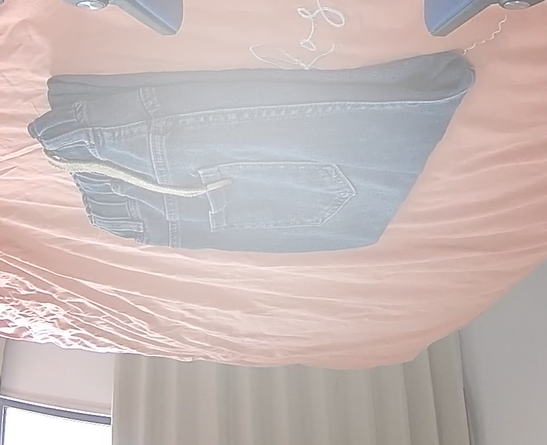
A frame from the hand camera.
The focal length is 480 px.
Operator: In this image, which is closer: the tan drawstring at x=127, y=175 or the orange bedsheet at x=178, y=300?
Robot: the tan drawstring
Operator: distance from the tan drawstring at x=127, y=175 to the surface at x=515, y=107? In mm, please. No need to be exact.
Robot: ~336 mm
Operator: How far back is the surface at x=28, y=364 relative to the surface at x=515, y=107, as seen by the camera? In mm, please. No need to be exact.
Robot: ~1480 mm
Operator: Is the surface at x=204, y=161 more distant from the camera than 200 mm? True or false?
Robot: true
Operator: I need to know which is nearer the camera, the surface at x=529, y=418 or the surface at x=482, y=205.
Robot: the surface at x=482, y=205
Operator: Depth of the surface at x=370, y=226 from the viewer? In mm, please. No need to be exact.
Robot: ~512 mm
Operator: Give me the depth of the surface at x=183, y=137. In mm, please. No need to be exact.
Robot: ~351 mm
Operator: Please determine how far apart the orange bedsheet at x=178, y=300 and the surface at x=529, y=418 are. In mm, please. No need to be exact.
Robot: ~1293 mm
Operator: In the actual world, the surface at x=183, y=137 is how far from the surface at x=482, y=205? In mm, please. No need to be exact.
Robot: ~352 mm
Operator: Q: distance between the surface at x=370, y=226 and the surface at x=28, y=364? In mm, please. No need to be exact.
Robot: ~1885 mm
